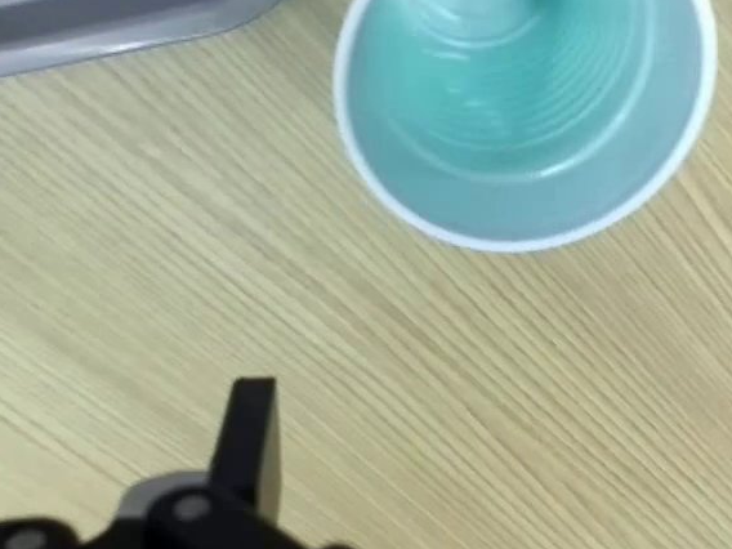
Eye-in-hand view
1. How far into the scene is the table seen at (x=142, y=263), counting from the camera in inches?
15.7
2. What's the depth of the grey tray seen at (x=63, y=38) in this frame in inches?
12.9
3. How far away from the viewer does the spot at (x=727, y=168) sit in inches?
14.7
